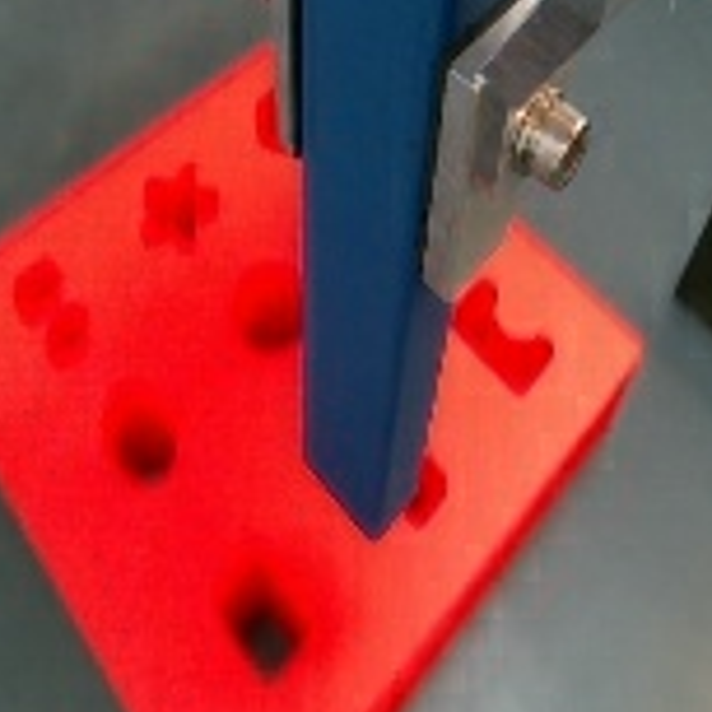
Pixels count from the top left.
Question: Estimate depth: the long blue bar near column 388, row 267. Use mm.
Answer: 147mm

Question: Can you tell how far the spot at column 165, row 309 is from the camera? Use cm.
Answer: 31.9cm

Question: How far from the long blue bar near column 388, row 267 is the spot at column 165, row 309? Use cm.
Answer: 19.5cm

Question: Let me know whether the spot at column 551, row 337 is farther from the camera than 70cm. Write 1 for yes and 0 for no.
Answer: 0

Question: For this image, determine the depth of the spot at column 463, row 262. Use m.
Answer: 0.138m

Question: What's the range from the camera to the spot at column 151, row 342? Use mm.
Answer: 312mm

